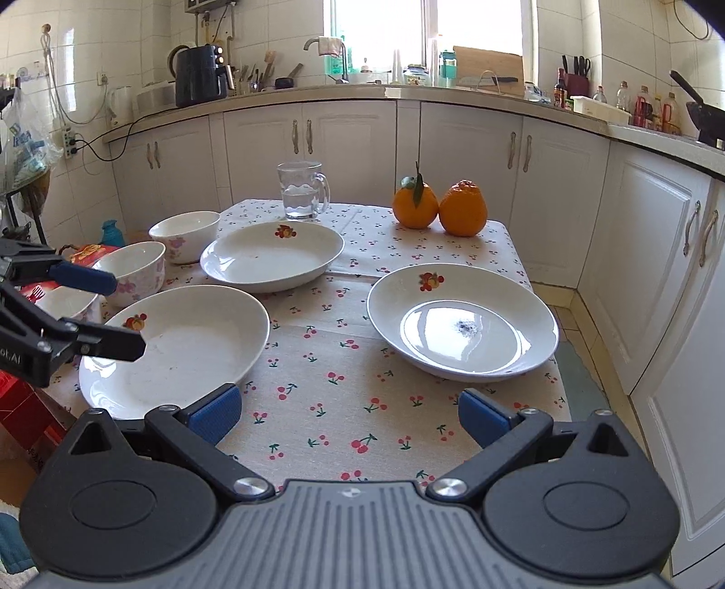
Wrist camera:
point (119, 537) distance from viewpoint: 0.04 m
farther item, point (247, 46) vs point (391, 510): point (247, 46)
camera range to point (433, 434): 0.22 m
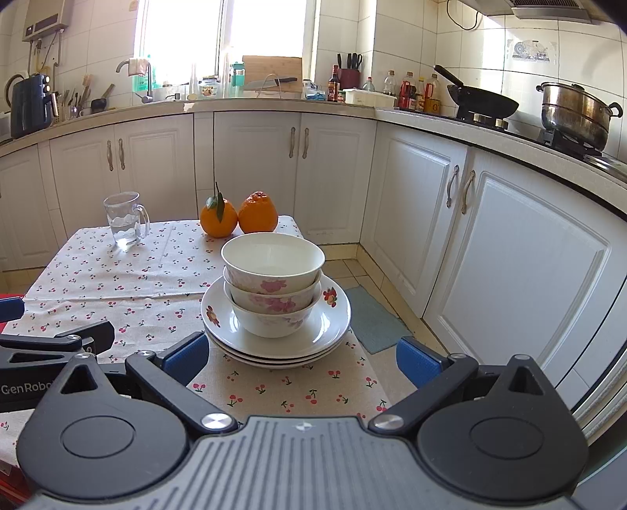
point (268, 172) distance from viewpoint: 1.26 m
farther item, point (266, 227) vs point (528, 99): point (528, 99)
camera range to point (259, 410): 0.27 m
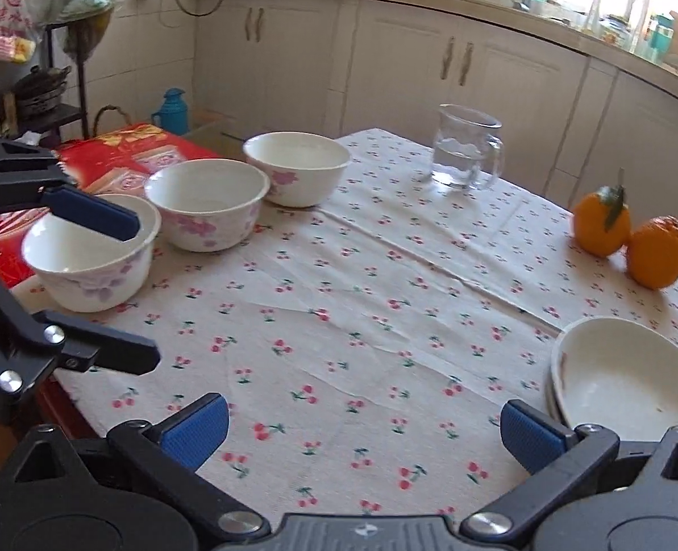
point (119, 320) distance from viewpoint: 0.28 m
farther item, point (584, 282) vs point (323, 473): point (584, 282)
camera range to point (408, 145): 0.63 m
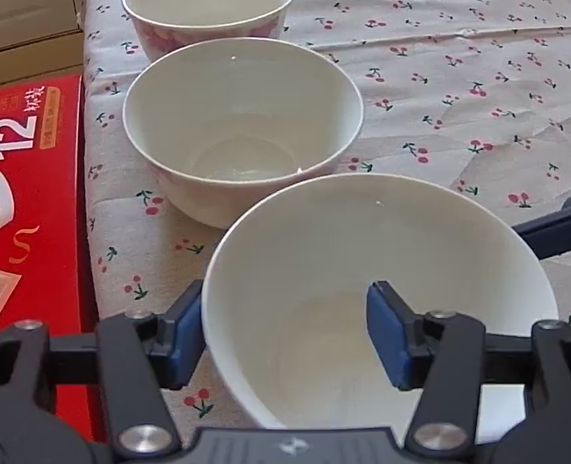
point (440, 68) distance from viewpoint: 0.33 m
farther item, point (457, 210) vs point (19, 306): point (19, 306)
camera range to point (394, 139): 0.28 m
